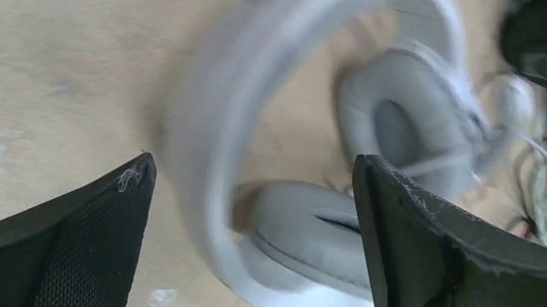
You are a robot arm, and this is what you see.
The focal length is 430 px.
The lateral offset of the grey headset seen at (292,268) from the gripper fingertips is 11 millimetres right.
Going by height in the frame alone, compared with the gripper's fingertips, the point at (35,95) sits higher.
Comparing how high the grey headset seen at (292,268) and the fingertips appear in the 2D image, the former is lower.
